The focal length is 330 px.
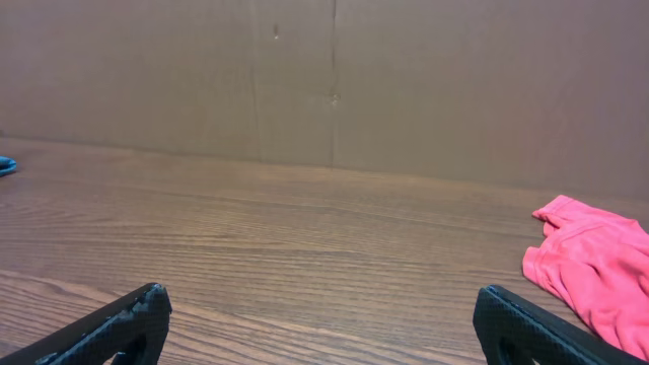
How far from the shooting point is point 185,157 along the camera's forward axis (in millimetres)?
686

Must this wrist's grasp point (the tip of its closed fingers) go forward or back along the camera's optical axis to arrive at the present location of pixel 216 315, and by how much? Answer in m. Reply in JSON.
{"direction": "forward", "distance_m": 0.222}

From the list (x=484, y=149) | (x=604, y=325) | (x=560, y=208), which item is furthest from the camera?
(x=484, y=149)

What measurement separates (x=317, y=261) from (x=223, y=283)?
0.11 metres

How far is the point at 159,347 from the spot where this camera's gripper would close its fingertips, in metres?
0.05

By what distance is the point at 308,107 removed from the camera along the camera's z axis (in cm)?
60.5

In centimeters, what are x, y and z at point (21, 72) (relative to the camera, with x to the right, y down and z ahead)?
(-63.9, -23.2, 69.5)

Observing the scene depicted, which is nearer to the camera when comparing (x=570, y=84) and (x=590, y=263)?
(x=590, y=263)

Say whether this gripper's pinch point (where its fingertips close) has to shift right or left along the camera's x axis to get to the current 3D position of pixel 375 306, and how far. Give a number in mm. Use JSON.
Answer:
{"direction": "right", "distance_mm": 55}

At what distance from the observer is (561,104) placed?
0.52m

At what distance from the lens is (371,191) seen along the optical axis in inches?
21.95

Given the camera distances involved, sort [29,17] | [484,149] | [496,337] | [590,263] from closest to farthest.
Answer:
[496,337], [590,263], [484,149], [29,17]

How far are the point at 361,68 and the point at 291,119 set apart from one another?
15.8 cm

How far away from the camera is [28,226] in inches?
17.63

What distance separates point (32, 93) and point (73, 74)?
0.426 ft

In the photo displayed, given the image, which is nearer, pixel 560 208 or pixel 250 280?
pixel 250 280

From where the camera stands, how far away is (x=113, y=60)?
2.101 ft

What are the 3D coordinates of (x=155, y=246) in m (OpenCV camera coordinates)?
(-0.208, 0.082, 0.410)

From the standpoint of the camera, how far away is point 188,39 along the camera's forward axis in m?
0.59

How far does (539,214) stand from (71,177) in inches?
30.77

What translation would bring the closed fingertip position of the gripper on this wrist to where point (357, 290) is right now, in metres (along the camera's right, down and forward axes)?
(0.038, 0.081, 0.255)

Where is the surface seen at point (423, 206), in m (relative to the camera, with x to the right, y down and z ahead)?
(0.159, 0.039, 0.513)

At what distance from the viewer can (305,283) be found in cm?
35.8

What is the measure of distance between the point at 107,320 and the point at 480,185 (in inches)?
24.08

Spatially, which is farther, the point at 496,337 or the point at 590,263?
the point at 590,263

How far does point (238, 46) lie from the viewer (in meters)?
0.58

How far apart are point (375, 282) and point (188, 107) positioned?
1.665ft
